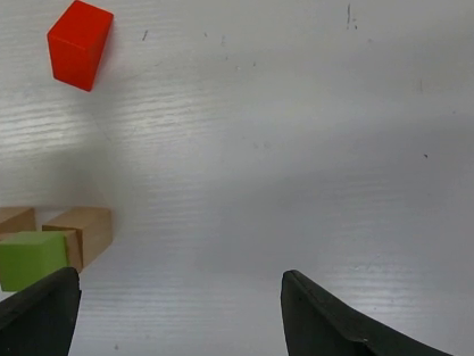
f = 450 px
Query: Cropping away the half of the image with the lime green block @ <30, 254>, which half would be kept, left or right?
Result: Right
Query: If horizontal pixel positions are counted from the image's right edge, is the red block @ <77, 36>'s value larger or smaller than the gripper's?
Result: Larger
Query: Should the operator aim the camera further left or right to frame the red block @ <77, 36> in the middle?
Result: Left
